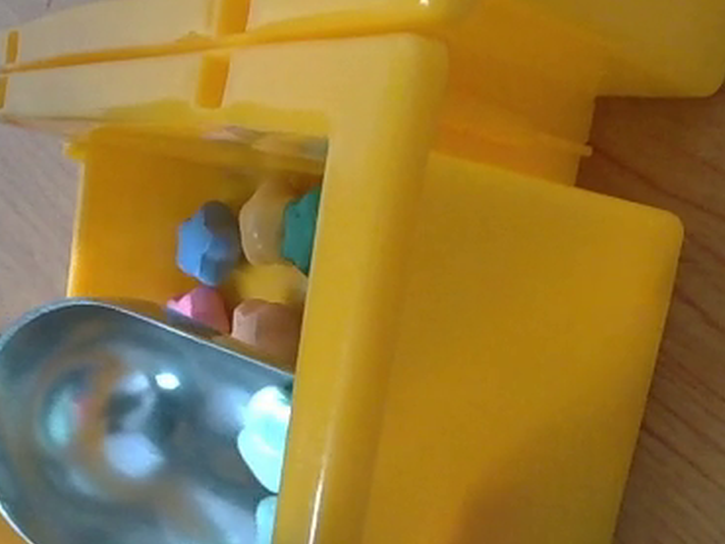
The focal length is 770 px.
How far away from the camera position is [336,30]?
0.290 feet

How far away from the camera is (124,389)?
151 millimetres

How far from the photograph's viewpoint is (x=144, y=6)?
0.124 metres

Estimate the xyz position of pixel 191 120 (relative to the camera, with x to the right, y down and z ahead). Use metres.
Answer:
(-0.025, -0.022, 0.111)

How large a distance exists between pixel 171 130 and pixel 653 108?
8.3 centimetres

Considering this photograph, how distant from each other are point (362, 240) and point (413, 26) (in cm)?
2.2

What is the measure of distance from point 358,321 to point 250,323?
0.372 ft

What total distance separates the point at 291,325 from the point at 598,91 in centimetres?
8.8

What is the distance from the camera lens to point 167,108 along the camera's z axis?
11.5 cm

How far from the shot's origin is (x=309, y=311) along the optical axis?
3.32 inches

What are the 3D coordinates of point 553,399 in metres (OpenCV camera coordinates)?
(0.028, 0.019, 0.117)

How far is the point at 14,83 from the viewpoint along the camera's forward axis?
0.165 m

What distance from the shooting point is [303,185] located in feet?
0.634

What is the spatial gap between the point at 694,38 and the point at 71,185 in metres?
0.273

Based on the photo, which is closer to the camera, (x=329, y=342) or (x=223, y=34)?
(x=329, y=342)

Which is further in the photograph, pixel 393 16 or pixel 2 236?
pixel 2 236

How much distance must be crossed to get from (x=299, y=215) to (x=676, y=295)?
84 mm

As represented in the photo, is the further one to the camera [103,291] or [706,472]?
[103,291]

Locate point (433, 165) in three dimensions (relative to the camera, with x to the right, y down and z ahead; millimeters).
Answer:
(8, -12, 92)

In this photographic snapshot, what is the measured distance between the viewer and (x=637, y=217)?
12.2cm

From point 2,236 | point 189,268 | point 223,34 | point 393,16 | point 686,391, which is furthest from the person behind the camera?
point 2,236

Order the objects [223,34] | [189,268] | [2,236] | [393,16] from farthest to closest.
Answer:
[2,236] > [189,268] > [223,34] > [393,16]

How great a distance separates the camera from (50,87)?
0.150 m
